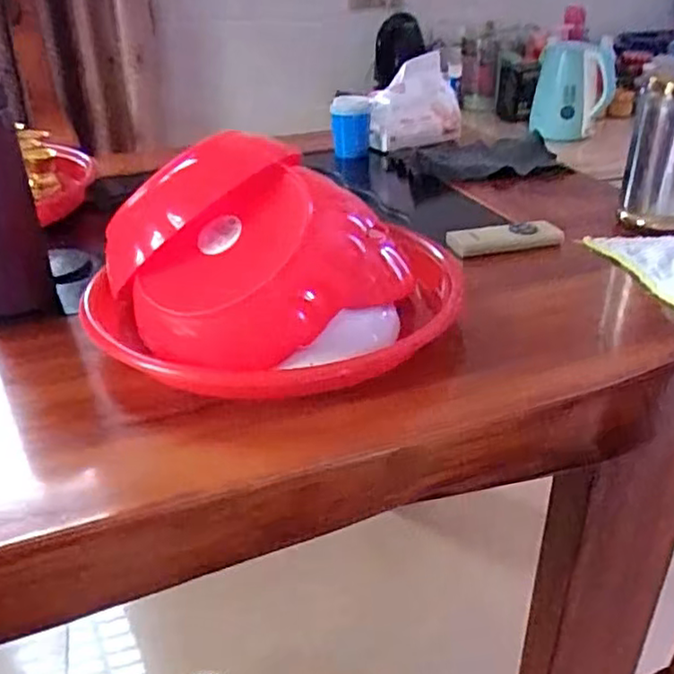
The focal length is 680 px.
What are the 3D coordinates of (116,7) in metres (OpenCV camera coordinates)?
(-0.569, -0.852, 1.758)

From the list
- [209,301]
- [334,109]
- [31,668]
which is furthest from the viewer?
[31,668]

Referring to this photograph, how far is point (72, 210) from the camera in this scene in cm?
79.7

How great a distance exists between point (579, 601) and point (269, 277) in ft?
1.925

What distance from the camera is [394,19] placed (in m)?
1.667

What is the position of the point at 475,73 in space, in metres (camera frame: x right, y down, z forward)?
(0.351, -0.666, 1.720)

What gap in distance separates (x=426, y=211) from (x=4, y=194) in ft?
1.640

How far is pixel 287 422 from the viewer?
1.417ft

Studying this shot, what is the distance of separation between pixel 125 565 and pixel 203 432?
3.65 inches

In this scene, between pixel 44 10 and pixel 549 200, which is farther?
pixel 44 10

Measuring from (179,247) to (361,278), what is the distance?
0.446 ft

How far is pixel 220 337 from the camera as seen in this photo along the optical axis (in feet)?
1.467

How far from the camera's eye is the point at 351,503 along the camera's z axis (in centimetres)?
41.6

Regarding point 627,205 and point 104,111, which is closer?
point 627,205

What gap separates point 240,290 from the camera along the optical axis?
0.435m

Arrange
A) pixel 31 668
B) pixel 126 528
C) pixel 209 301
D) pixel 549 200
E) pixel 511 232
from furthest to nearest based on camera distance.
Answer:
pixel 31 668 > pixel 549 200 > pixel 511 232 > pixel 209 301 > pixel 126 528

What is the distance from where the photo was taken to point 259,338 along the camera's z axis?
1.493ft

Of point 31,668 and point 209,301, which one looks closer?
point 209,301

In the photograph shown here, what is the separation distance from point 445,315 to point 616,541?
1.406 ft

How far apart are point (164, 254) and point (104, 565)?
8.14 inches

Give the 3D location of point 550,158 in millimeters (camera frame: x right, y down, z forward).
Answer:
(266, -223, 846)

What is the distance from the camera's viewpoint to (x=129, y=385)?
1.518 feet

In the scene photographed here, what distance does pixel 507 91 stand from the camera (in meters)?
1.590
